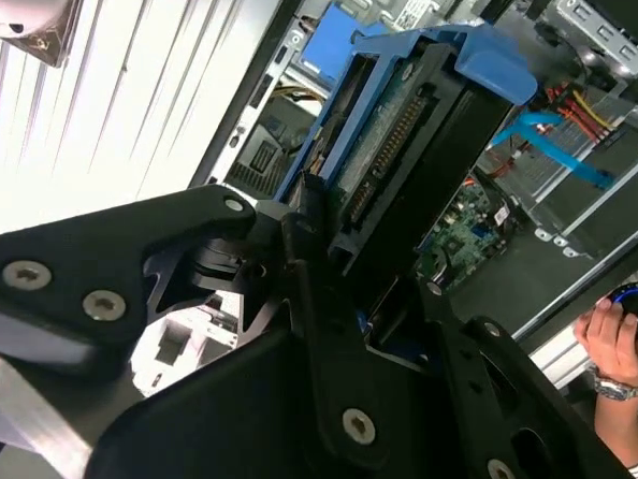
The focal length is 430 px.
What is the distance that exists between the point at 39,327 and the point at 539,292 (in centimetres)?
44.7

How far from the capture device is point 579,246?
1.267ft

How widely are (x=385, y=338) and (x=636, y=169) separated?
0.33 m

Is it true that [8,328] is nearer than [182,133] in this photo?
Yes

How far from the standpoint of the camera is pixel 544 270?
0.44 meters

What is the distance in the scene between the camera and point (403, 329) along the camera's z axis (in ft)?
0.39

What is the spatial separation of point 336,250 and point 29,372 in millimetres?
78

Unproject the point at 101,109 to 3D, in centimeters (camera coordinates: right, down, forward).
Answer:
(-25.1, -15.1, 48.8)

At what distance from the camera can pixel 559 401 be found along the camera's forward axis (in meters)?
0.10

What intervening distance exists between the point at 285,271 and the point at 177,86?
437 mm

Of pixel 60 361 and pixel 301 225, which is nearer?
pixel 60 361

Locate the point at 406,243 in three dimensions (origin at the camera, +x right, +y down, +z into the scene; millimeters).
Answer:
(24, 1, 118)

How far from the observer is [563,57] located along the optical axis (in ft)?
1.40

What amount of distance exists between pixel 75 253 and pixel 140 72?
0.46 meters

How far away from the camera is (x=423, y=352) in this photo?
105 millimetres

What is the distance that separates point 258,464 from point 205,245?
57 millimetres

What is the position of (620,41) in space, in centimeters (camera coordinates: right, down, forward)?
(19.7, -13.0, 27.6)

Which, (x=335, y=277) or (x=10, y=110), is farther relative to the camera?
(x=10, y=110)

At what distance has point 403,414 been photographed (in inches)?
3.07

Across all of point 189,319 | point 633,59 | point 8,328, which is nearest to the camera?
point 8,328

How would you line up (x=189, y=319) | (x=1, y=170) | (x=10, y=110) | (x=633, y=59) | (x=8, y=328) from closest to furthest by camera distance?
(x=8, y=328) → (x=633, y=59) → (x=189, y=319) → (x=10, y=110) → (x=1, y=170)

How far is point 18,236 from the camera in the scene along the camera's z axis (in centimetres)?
7.1

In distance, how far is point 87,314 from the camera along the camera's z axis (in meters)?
0.07
